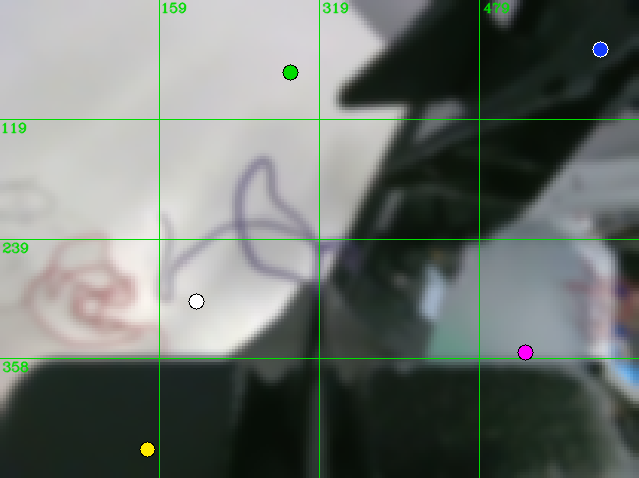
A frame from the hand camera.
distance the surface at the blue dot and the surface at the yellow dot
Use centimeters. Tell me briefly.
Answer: About 19 cm.
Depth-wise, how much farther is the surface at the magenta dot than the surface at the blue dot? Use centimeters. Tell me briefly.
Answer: Something like 46 cm.
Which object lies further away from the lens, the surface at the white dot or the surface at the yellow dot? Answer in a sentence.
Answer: The surface at the white dot is more distant.
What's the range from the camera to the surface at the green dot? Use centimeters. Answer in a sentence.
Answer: It's roughly 49 cm from the lens.
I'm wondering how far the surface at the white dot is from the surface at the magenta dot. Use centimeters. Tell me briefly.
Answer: Around 52 cm.
